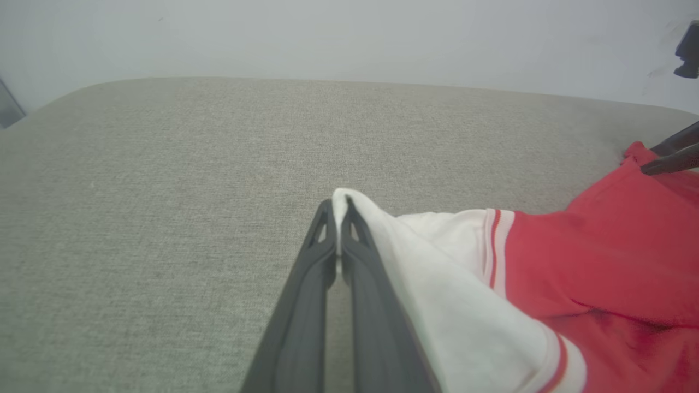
the point at x=551, y=154 further than 14 inches from cam
Reply YES or NO.
NO
Need depth of the point at x=539, y=168 from the camera.
9.5 inches
Depth estimate for the point at x=232, y=364, please.
4.9 inches
Not the pixel distance, the real one: how far is the point at x=551, y=154 from the point at x=223, y=54?
22.2 inches
How far is the point at x=223, y=54 from where the picture was taken?
20.3 inches
how far apart the point at x=520, y=127 and the point at x=232, y=364
13.4 inches
How far does the point at x=146, y=37 lie from the point of view of this shot?
19.3 inches
